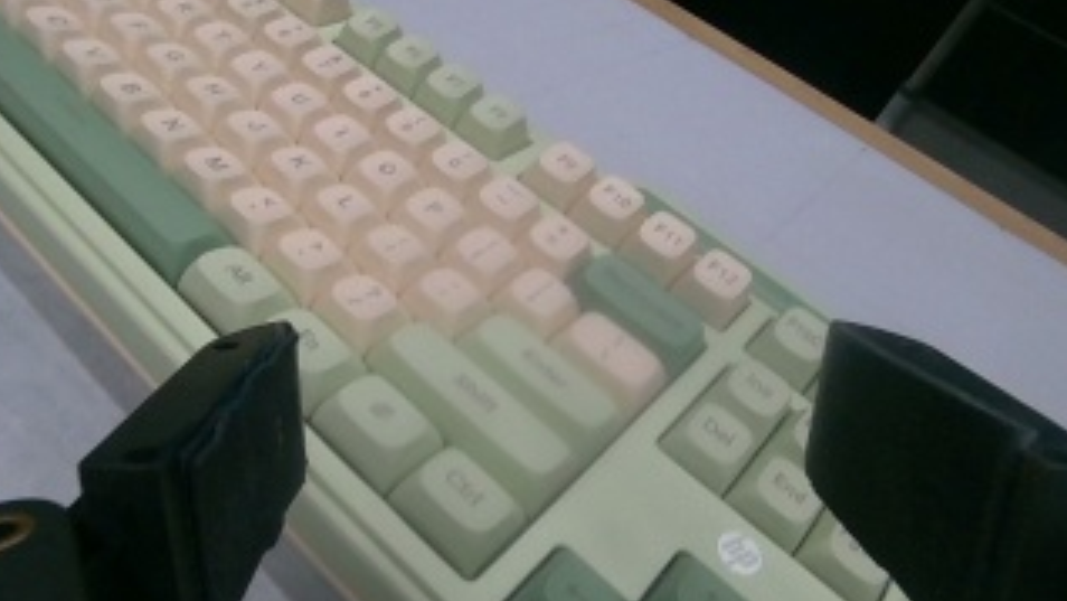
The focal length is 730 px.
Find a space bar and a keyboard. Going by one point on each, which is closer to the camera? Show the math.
Space bar: pixel (132, 193), depth ~ 17.2 cm
Keyboard: pixel (249, 166), depth ~ 19.5 cm
Comparison: 17.2 < 19.5
Answer: space bar
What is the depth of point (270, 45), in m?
0.23
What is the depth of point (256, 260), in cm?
17.6
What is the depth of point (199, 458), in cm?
6.7
